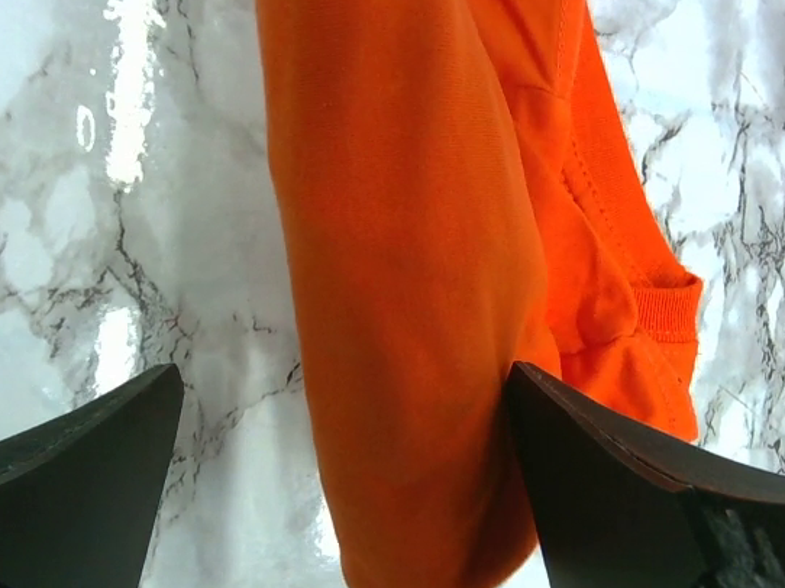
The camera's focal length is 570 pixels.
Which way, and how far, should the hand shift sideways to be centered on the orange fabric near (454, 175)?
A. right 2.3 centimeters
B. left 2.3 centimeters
A
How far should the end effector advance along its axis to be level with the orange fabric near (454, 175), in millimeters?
10 millimeters
